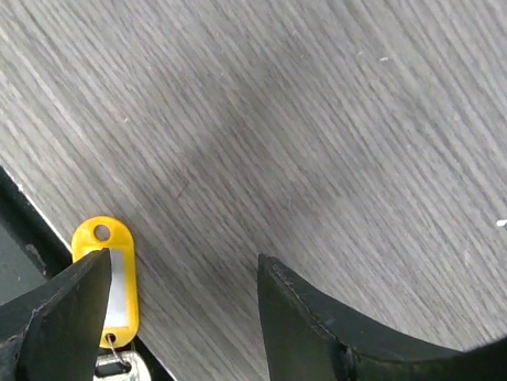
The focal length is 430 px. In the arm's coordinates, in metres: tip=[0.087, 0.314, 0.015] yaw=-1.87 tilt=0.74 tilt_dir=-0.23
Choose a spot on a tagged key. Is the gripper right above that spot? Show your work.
Tagged key: at (122, 292)
Where the gripper would land: (182, 264)
Gap right in the image ≈ -0.021 m
Gap up in the image ≈ -0.010 m
Image right, in the arm's axes = (cos(yaw), sin(yaw)) = (cos(-1.87), sin(-1.87)) = (-0.295, -0.956)
Image up, in the arm's axes = (-sin(yaw), cos(yaw)) = (0.956, -0.295)
Move = gap right × image right + gap up × image up = -0.021 × (-0.295, -0.956) + (-0.010) × (0.956, -0.295) = (-0.003, 0.023) m
Target = tip + move = (0.087, 0.314) + (-0.003, 0.023) = (0.084, 0.337) m
Distance to move = √((-0.003)² + 0.023²) = 0.023 m
Lined up (within 0.02 m)? 0.023 ≥ 0.02, so no
